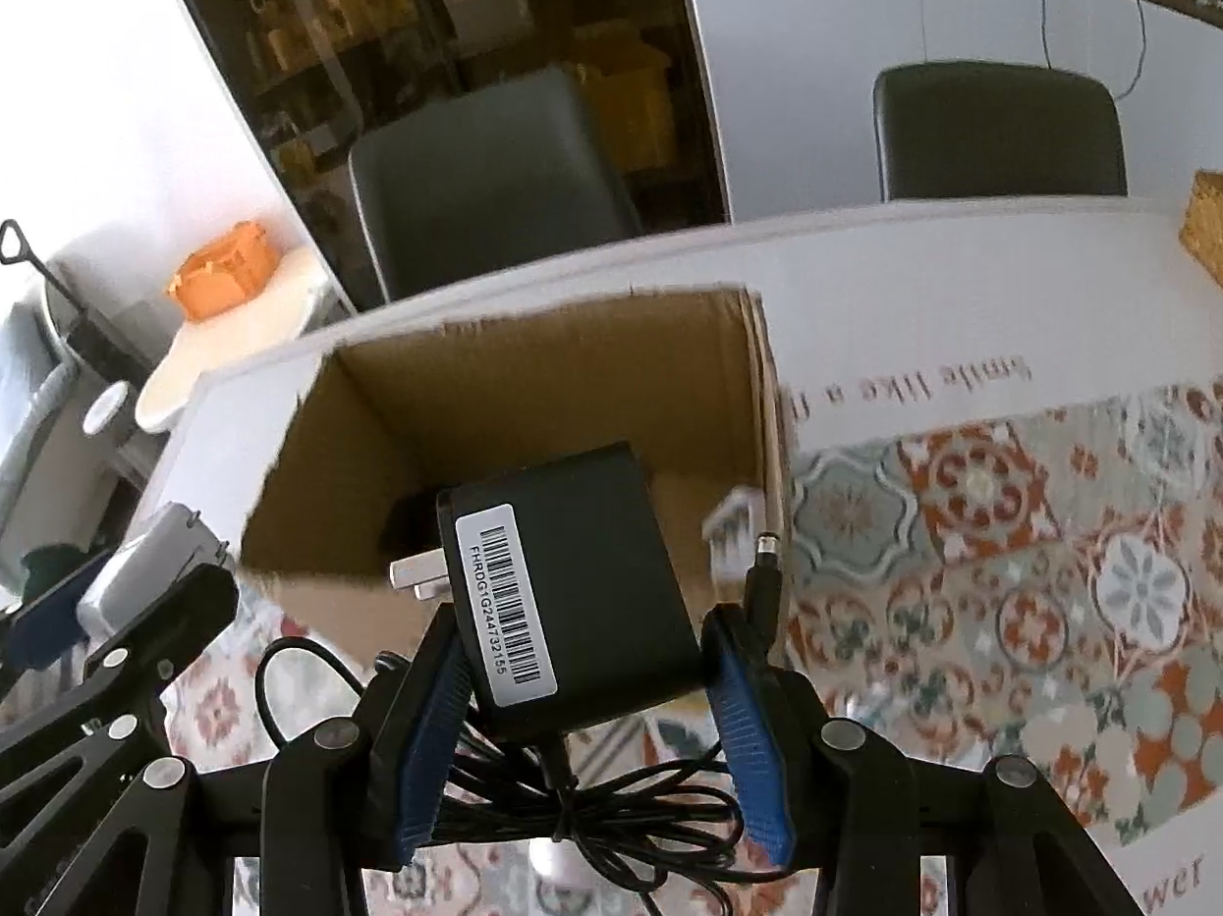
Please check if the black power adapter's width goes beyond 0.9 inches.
Yes
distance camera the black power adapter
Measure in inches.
Somewhere near 4.0 inches.
